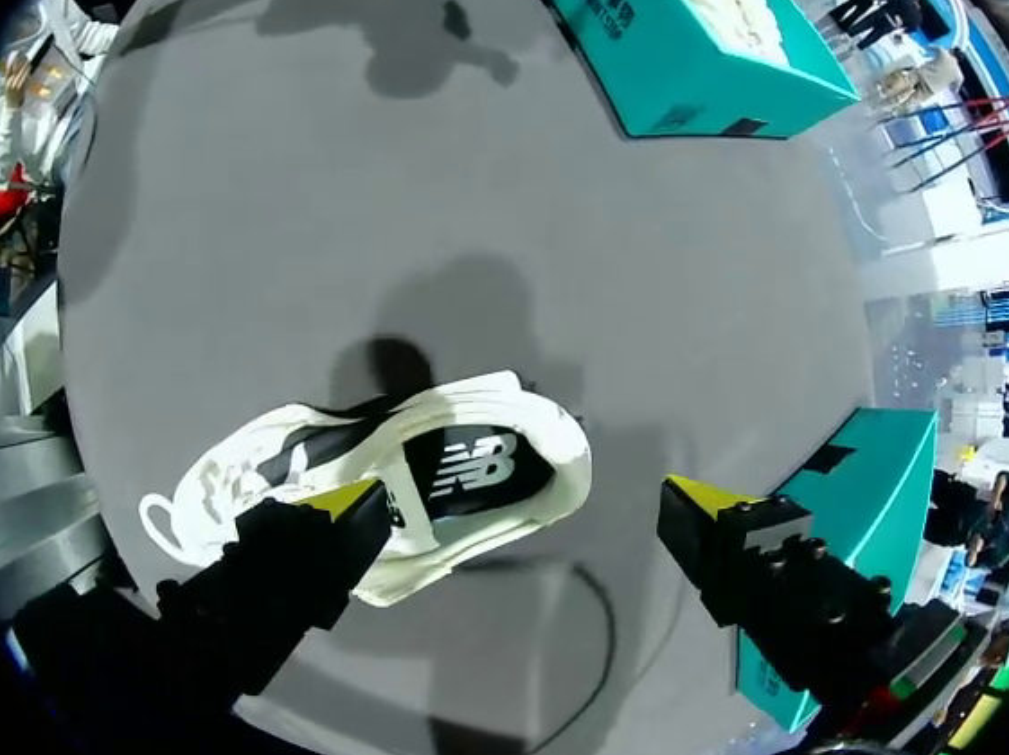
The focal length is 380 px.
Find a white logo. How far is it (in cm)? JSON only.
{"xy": [482, 468], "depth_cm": 22.2}
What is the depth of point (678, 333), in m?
0.31
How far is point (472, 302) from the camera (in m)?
0.27
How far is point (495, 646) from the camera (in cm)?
25.6
